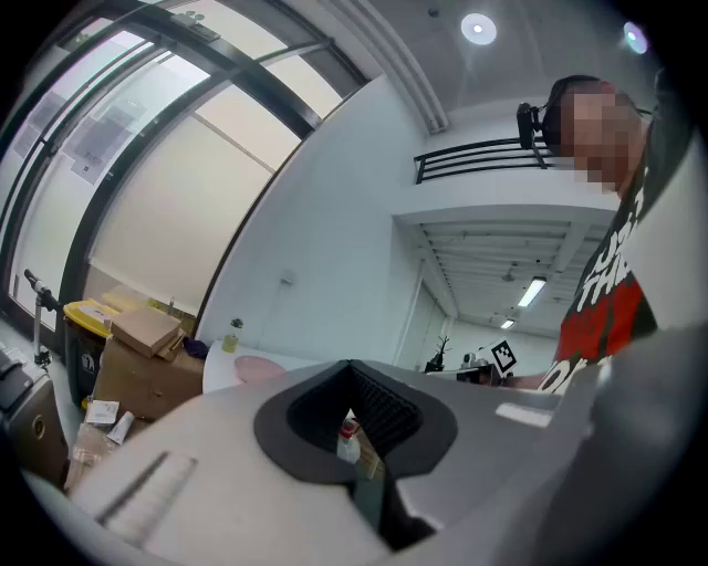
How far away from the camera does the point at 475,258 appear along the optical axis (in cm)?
231.0

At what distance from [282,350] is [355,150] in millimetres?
1781

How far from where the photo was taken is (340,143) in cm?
117.9

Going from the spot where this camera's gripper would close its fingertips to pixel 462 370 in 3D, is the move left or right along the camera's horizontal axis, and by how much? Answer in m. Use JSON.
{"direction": "right", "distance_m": 0.195}

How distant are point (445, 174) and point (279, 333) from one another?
8.337 feet

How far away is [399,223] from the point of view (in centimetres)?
194.9

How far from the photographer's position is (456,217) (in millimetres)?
1442

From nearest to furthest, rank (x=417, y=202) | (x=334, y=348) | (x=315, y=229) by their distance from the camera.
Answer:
1. (x=315, y=229)
2. (x=334, y=348)
3. (x=417, y=202)

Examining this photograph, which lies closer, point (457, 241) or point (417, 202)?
point (417, 202)

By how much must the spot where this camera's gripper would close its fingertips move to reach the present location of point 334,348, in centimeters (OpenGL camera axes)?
(-16.7, -53.2, -127.4)

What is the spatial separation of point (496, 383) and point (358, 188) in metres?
1.59

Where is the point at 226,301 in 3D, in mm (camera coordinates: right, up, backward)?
(-674, -105, -761)

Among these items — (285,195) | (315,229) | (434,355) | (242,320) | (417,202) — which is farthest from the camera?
(434,355)

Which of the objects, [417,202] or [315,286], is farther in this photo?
[417,202]

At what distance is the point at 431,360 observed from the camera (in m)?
3.40

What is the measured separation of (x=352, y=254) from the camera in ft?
4.70

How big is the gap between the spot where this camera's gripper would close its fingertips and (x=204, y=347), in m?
0.93

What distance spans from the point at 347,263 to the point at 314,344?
2.323 feet

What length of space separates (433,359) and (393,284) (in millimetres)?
2600

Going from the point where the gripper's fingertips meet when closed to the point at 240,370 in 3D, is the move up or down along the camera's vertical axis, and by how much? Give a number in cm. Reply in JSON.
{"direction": "down", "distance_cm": 32.9}

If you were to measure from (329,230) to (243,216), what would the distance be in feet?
2.06

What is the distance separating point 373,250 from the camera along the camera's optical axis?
5.400ft

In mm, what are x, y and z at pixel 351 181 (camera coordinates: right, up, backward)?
(-15, 870, -1328)

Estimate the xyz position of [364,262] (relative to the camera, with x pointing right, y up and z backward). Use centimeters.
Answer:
(10.8, 17.9, -156.2)

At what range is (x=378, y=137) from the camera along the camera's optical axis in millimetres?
1533

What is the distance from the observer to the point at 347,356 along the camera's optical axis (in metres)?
1.53

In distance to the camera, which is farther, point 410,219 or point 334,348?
point 410,219
